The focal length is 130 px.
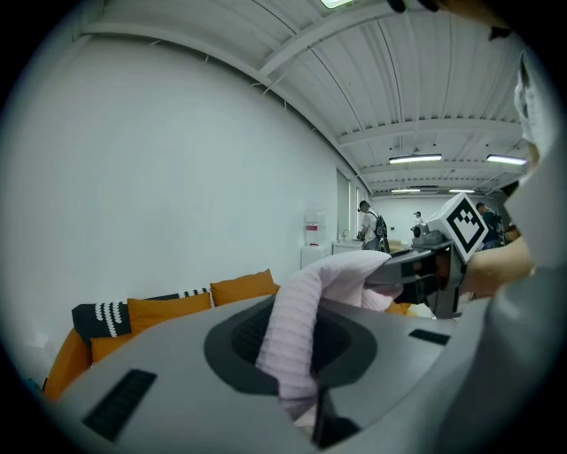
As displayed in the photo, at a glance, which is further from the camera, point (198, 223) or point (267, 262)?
point (267, 262)

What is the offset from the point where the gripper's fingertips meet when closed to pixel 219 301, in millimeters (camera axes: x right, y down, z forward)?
(-458, 462, 707)

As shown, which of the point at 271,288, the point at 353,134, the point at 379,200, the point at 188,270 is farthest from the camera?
the point at 379,200

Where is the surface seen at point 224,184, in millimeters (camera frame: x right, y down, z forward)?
(-478, -351, 1006)

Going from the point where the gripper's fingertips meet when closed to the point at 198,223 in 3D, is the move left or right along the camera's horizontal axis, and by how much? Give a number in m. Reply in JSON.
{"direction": "left", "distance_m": 0.627}

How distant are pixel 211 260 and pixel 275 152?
1.281m

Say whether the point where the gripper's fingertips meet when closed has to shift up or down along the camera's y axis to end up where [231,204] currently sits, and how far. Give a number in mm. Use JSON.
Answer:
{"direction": "up", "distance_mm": 249}

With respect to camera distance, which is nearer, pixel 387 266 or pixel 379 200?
pixel 387 266

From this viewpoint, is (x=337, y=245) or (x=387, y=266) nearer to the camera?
(x=387, y=266)

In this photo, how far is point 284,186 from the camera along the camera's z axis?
1508 millimetres

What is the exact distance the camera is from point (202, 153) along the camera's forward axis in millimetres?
854

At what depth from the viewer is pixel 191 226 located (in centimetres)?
84.0

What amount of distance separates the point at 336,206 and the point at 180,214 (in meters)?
2.581

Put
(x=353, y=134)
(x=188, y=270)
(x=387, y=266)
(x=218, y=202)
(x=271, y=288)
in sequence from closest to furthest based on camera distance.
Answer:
(x=387, y=266) < (x=188, y=270) < (x=218, y=202) < (x=271, y=288) < (x=353, y=134)

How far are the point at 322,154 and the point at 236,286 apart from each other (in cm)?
241.3

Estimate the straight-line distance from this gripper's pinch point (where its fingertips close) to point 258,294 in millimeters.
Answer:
1028

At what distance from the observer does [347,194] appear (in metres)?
3.736

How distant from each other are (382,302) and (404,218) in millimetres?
6263

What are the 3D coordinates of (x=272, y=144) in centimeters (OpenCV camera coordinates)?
(-12.1, -93.1, 135.0)

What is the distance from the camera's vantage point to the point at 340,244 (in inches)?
95.35

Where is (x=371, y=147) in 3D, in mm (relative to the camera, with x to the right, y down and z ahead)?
(2028, -1845, 2457)

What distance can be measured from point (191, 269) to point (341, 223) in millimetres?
3247

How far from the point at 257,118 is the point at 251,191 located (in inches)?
32.95

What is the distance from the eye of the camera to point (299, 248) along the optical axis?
1740mm

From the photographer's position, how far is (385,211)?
4.705 meters

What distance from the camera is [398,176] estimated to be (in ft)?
11.657

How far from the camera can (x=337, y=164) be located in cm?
273.4
